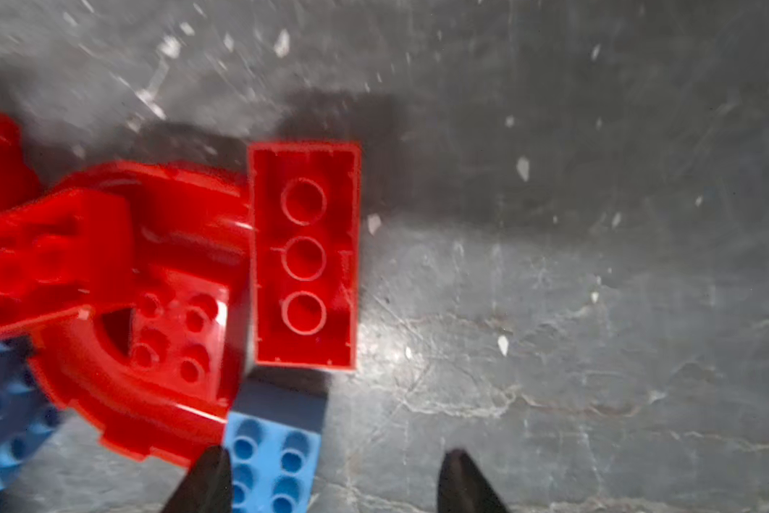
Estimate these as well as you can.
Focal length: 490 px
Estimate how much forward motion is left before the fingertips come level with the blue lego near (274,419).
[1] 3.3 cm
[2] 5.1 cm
[2] 5.1 cm
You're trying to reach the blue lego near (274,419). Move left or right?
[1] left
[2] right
[1] left
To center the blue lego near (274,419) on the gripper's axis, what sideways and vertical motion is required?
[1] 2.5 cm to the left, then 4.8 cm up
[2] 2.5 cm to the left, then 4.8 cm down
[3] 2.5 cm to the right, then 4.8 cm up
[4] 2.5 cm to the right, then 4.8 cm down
[2] 2.5 cm to the left, then 4.8 cm down
